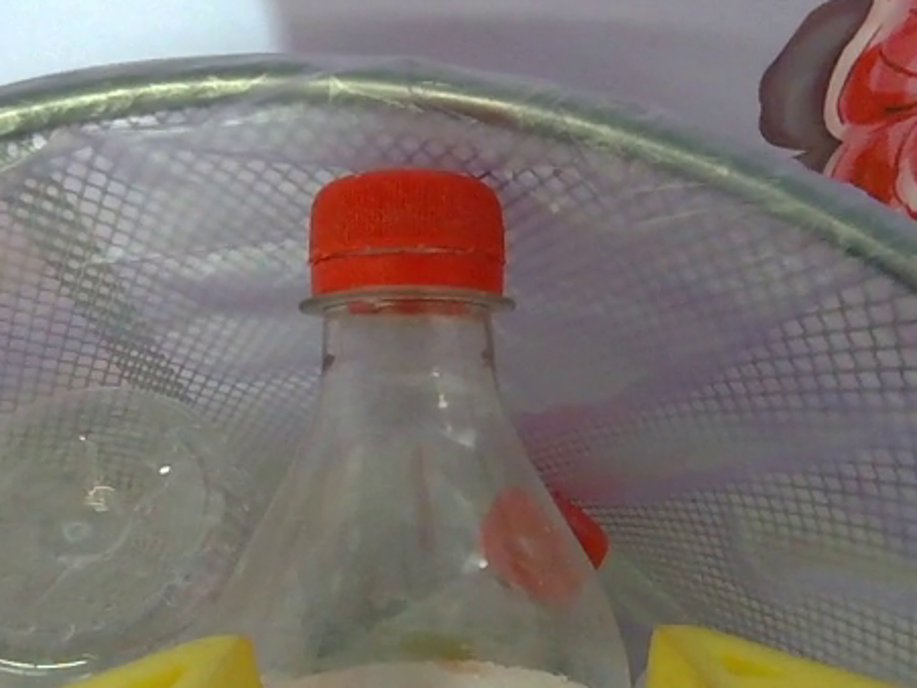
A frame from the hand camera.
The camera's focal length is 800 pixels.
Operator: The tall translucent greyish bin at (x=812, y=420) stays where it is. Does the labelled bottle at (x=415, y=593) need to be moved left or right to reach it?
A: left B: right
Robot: B
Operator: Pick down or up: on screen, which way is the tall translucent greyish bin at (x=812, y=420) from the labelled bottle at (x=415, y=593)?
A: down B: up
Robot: B
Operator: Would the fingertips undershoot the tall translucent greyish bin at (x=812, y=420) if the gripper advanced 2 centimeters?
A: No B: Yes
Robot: B
